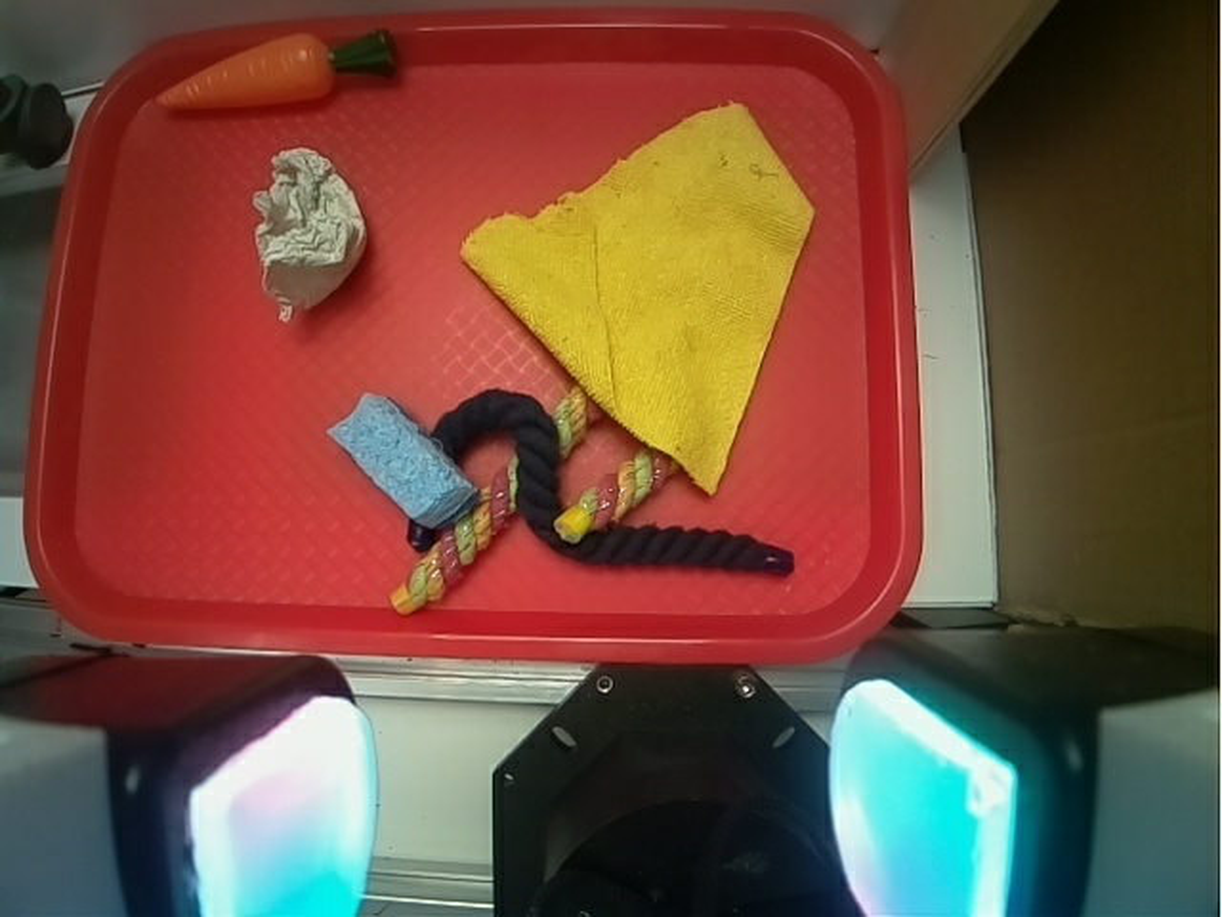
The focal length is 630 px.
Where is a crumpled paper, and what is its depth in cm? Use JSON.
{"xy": [308, 230], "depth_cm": 25.7}
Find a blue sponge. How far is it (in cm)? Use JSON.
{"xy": [403, 461], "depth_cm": 25.2}
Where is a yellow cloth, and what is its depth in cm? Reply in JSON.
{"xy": [659, 287], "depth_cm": 28.4}
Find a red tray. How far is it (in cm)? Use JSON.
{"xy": [193, 554], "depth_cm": 29.1}
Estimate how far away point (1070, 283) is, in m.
0.23
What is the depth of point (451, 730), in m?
0.28
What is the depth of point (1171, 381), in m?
0.19
